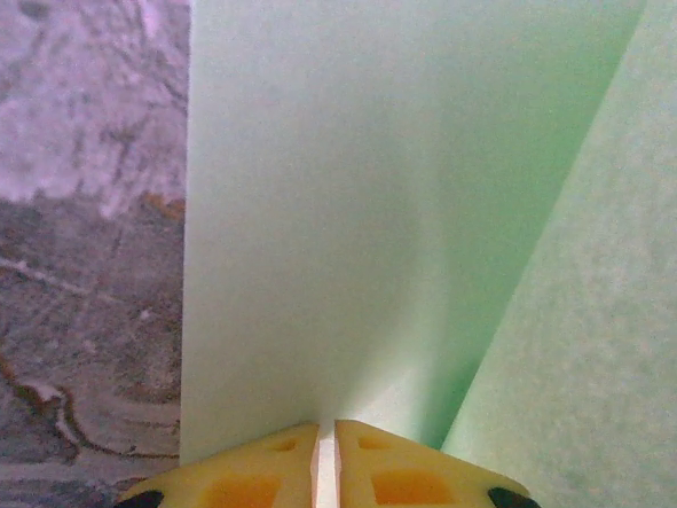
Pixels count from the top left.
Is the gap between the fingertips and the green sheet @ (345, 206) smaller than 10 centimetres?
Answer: Yes.
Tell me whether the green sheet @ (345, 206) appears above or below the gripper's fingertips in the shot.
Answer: Above.
